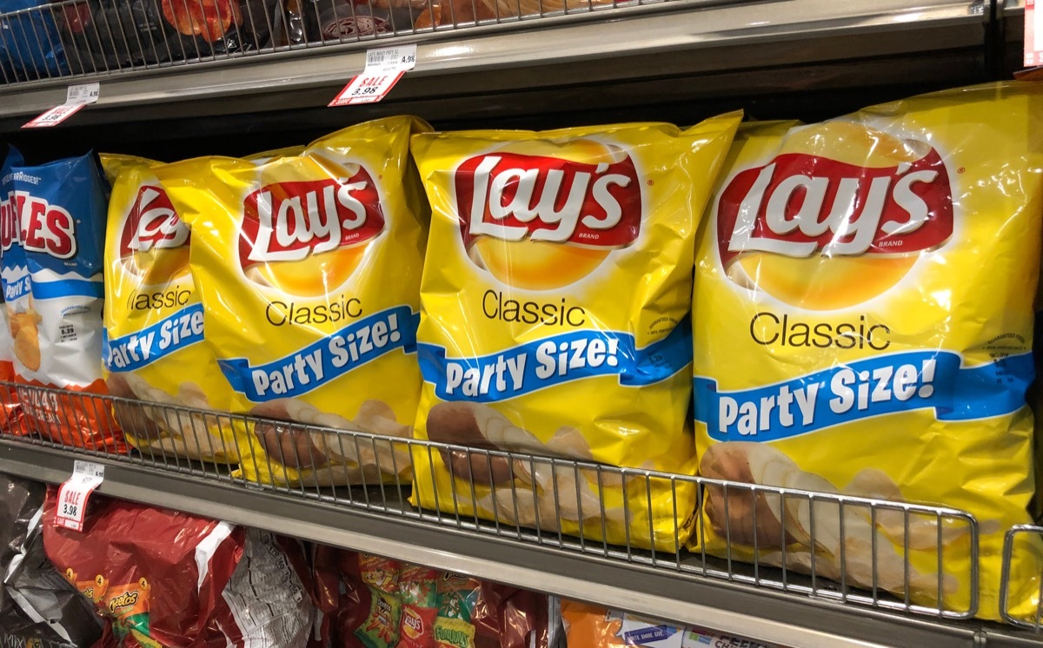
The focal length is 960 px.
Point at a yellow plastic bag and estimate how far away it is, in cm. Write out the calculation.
Pixel: (563, 322)
Edge pixels: (551, 528), (573, 128)
Apparent size = √((573 − 551)² + (528 − 128)²) = 401 px
True size ≈ 38.5 cm
Distance = focal length × true size / apparent size = 960 × 38.5 / 401 = 92.2 cm
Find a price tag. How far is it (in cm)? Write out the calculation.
Pixel: (377, 75)
Edge pixels: (329, 105), (415, 45)
Apparent size = √((415 − 329)² + (105 − 45)²) = 105 px
True size ≈ 9.7 cm
Distance = focal length × true size / apparent size = 960 × 9.7 / 105 = 88.7 cm
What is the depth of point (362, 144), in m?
1.03
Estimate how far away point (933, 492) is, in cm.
78.6
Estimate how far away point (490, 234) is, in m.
0.94
